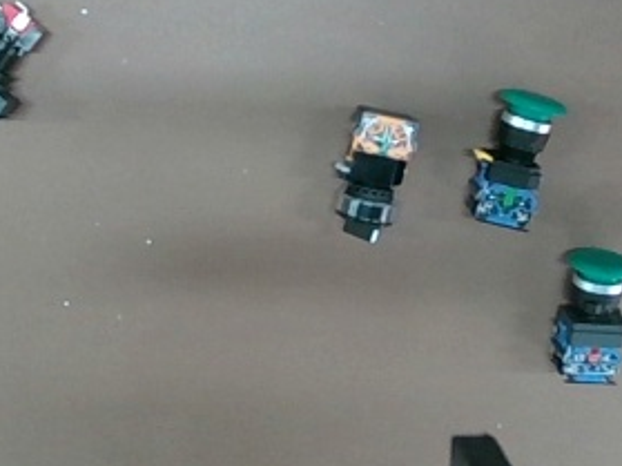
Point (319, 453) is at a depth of 584 millimeters.
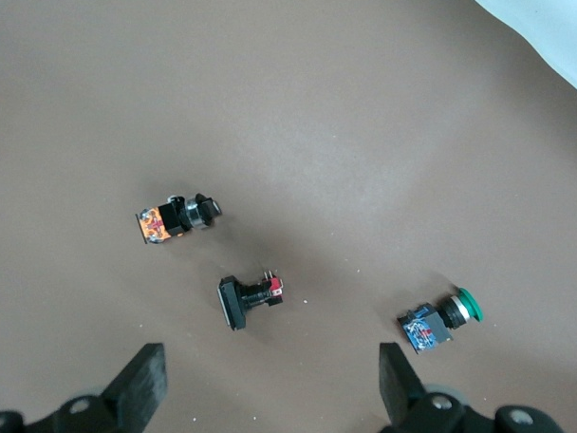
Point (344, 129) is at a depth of 384 millimeters.
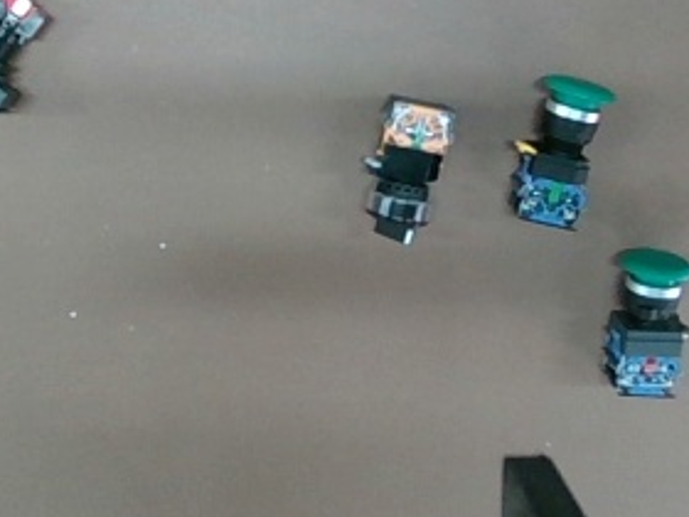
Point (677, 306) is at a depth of 567 millimeters.
